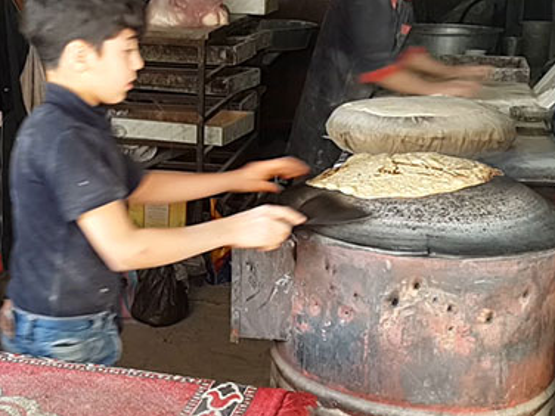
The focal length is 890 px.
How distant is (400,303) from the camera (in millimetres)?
2371

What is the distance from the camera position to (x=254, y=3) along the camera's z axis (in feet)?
20.5

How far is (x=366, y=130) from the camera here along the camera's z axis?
307 cm

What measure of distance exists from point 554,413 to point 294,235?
1003 mm

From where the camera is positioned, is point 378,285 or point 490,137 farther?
point 490,137

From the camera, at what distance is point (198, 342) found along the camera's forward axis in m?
4.74

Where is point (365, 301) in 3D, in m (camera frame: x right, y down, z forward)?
(0.24, 0.25, 2.40)

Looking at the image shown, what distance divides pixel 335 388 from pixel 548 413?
672mm

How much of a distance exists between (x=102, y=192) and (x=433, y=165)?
1191mm

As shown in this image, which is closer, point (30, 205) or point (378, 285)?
point (30, 205)

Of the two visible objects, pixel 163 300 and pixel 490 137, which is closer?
pixel 490 137

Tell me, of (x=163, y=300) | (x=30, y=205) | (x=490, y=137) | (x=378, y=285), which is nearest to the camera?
(x=30, y=205)

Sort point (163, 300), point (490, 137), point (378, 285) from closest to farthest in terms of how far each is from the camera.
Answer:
point (378, 285), point (490, 137), point (163, 300)

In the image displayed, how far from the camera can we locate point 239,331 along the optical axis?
2.60 m

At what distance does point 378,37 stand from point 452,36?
294cm

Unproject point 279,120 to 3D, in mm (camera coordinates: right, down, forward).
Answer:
(20, -807, 8132)

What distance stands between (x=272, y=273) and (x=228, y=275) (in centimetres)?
300

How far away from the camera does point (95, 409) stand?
1924 mm

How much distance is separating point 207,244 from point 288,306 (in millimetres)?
698

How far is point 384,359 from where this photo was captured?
7.95 ft

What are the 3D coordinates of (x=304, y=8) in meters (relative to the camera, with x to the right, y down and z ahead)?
(0.24, -1.78, 7.84)

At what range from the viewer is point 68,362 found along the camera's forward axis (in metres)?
2.12

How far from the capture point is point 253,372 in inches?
173
